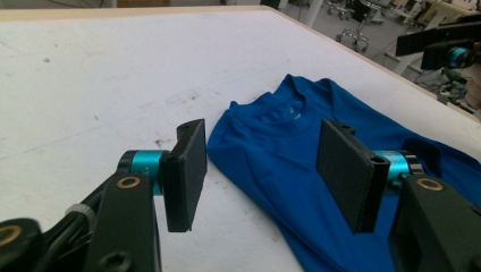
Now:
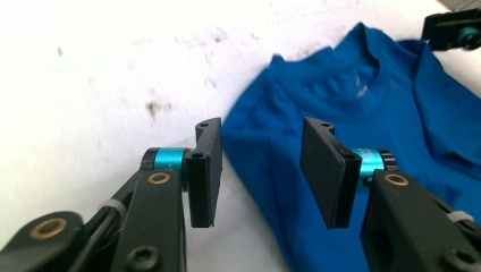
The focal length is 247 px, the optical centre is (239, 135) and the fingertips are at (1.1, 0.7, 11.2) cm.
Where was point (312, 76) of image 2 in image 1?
[260, 111]
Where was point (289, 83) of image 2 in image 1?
[244, 117]
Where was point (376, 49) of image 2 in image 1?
[302, 89]
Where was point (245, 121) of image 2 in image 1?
[220, 142]
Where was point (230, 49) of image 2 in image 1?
[203, 102]
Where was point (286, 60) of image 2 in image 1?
[240, 104]
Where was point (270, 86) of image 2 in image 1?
[231, 120]
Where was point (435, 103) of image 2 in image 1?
[350, 119]
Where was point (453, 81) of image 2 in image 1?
[361, 102]
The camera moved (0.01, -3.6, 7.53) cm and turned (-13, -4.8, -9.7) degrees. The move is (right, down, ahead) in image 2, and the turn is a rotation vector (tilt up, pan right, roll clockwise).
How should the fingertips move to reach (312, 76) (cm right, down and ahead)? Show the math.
Same point in image 1: (260, 111)
Lens distortion: small
Corrected for the turn = (260, 111) rotated by (13, 4.8, 9.7) degrees = (291, 58)
Disparity in x = 291 − 312 = -21 px
Pixels from centre = 291 − 239 = 52 px
Depth = (focal length × move right − pixels from centre × move ahead) / disparity = (247 × 0.01 − 52 × 7.53) / (-21) = (2.47 − 391.56) / (-21) = -389.09 / (-21) = 18.5 cm
Right of the camera = (x − centre x) × depth / focal length = (312 − 239) × 18.5 / 247 = 5.5 cm
Down from the camera = (y − centre y) × depth / focal length = (76 − 135) × 18.5 / 247 = -4.4 cm
Offset = (right, down, depth) − fingertips = (5.5, -4.4, 18.5) − (1.1, 0.7, 11.2) = (4.4, -5.1, 7.3) cm
Would the fingertips close on that exact spot? no
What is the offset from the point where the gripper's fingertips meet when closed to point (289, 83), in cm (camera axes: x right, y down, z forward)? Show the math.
Same point in image 1: (244, 117)
Lens distortion: small
Corrected for the turn = (244, 117) rotated by (13, 4.8, 9.7) degrees = (273, 62)
Disparity in y = 62 − 83 = -21 px
Pixels from centre = 62 − 135 = -73 px
Depth = (focal length × move down − pixels from centre × move ahead) / disparity = (247 × (-3.6) − (-73) × 7.53) / (-21) = (-889.2 − (-549.69)) / (-21) = -339.51 / (-21) = 16.2 cm
Right of the camera = (x − centre x) × depth / focal length = (289 − 239) × 16.2 / 247 = 3.3 cm
Down from the camera = (y − centre y) × depth / focal length = (83 − 135) × 16.2 / 247 = -3.4 cm
Offset = (right, down, depth) − fingertips = (3.3, -3.4, 16.2) − (1.1, 0.7, 11.2) = (2.2, -4.1, 5.0) cm
Would the fingertips close on that exact spot? no
